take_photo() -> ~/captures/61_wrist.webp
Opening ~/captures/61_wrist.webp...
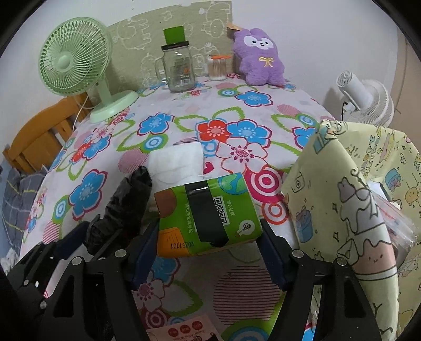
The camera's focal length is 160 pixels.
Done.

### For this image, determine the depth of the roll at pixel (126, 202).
13.2cm

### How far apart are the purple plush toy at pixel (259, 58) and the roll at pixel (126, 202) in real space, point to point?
44.9cm

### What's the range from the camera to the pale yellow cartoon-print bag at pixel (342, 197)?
6.5cm

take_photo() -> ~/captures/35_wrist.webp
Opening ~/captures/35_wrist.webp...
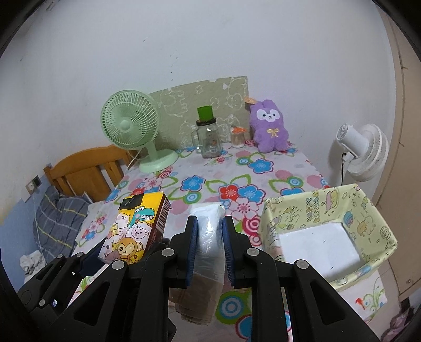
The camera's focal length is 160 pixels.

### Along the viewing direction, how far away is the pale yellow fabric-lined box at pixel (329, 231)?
24.0cm

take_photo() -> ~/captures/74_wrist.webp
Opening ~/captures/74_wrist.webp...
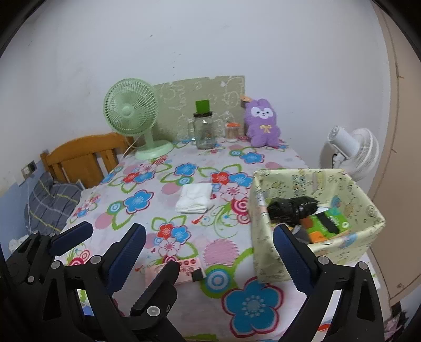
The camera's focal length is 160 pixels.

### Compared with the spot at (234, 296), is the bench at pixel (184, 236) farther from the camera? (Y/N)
Y

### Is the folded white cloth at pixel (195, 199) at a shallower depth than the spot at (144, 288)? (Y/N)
N

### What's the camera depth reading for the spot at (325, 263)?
6.0cm

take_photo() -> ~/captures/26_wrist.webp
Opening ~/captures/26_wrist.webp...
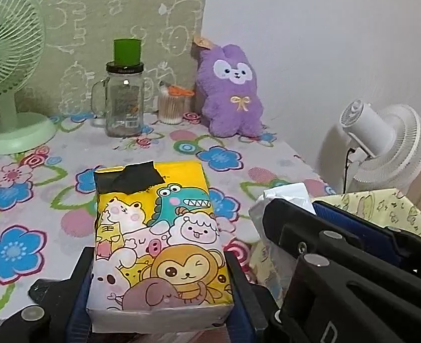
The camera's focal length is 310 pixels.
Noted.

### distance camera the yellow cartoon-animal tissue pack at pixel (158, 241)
10.6cm

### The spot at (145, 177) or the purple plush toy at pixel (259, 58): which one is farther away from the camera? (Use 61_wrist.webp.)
the purple plush toy at pixel (259, 58)

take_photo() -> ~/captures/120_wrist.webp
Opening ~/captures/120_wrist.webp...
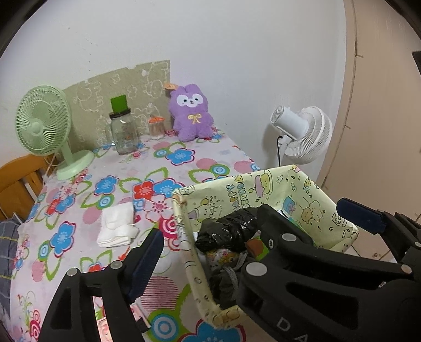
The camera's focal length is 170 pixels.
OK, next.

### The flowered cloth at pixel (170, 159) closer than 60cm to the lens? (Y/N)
Y

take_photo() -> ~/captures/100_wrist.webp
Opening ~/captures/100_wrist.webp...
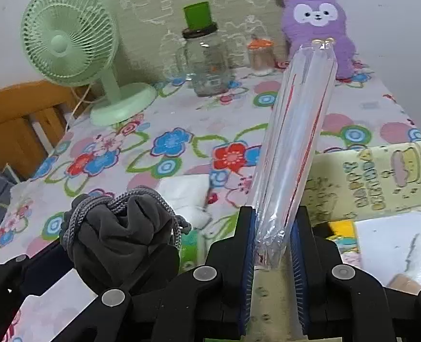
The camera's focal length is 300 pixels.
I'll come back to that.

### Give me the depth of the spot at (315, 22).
49.5cm

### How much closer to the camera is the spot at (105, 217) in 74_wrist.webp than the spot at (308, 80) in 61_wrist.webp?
14.2cm

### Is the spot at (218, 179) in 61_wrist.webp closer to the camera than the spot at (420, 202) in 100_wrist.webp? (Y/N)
Y

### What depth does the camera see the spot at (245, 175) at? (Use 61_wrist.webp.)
18.8cm

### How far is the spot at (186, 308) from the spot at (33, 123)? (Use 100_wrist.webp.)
102.3cm

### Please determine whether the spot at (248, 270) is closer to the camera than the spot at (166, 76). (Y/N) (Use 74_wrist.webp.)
Y

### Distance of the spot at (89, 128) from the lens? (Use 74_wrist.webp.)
70.6cm

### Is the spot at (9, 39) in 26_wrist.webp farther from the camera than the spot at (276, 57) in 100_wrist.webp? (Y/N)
N

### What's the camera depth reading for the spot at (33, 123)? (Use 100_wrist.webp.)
87.3cm

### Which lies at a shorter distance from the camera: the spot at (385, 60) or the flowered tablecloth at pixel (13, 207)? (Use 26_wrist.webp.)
the flowered tablecloth at pixel (13, 207)

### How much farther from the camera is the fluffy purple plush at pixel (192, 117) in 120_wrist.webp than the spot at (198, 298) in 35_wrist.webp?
43.6cm

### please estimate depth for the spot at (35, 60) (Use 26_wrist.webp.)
40.9cm

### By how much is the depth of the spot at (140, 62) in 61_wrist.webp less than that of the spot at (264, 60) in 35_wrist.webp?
9.4cm

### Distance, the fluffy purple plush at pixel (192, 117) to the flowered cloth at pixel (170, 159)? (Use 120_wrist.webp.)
16.7cm

